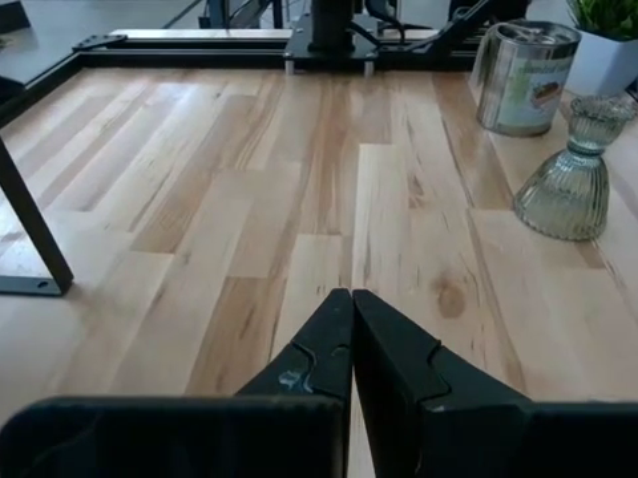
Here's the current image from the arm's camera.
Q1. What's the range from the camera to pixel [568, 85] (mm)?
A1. 519 millimeters

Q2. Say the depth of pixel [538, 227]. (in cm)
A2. 32.8 centimeters

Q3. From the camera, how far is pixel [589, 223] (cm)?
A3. 31.6 centimeters

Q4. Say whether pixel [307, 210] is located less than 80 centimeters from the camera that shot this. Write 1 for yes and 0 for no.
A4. 1

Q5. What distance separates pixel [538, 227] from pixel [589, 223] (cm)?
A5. 3.3 centimeters

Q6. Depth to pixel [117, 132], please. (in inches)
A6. 18.6 inches

